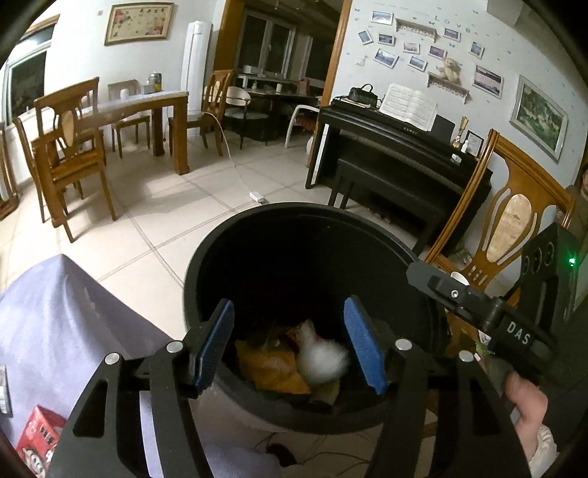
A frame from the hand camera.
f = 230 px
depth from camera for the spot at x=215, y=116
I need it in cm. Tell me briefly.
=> Around 201 cm.
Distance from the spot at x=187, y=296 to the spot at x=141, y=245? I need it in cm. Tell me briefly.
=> Just about 122 cm.
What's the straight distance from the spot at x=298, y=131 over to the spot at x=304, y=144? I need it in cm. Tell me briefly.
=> About 53 cm apart.
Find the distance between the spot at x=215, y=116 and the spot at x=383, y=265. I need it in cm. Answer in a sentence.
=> My estimate is 238 cm.
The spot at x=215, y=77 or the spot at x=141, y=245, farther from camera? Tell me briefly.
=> Probably the spot at x=215, y=77.
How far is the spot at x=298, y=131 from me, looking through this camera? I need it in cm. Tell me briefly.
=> Roughly 334 cm from the viewpoint.
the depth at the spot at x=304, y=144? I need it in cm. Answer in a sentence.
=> It's about 301 cm away.
